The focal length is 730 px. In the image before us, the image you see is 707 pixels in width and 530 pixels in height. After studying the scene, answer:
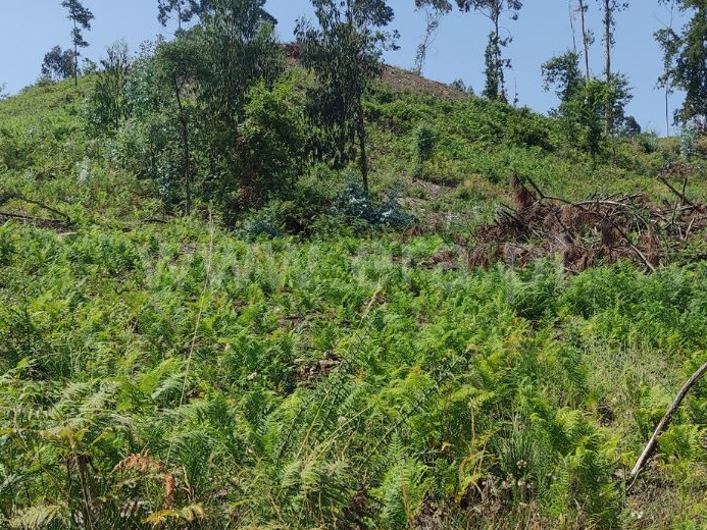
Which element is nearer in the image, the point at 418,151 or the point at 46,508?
the point at 46,508

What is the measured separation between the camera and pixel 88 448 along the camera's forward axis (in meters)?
2.52

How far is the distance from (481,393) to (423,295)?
3.50 metres

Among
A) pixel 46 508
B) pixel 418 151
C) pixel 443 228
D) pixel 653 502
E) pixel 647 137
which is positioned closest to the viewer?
pixel 46 508

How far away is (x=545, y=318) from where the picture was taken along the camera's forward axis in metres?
6.88

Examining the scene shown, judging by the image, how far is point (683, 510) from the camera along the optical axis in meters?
2.92

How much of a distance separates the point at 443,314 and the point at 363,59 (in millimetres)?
14178

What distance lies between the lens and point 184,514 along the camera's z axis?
86.7 inches

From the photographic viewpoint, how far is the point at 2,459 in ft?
8.28

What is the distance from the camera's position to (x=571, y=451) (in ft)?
10.1

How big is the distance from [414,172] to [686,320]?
1754cm

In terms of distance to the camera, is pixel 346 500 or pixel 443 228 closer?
pixel 346 500

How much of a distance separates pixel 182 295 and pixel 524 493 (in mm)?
4342

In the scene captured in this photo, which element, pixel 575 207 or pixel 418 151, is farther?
pixel 418 151

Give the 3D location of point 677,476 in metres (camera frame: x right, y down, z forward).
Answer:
(1.40, 0.91, 3.15)

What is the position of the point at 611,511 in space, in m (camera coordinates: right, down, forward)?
(0.99, 0.94, 2.79)

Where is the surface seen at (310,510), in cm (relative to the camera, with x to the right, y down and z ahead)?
(-15, 84, 250)

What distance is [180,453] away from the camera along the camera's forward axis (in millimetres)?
2559

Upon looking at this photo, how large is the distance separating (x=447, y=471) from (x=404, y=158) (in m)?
23.4

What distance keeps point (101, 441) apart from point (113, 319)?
131 inches

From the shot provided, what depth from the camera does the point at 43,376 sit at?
4.68m

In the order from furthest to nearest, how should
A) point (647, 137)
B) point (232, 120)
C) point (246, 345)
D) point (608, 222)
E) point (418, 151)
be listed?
point (647, 137)
point (418, 151)
point (232, 120)
point (608, 222)
point (246, 345)

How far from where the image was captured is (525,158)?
29.2 m
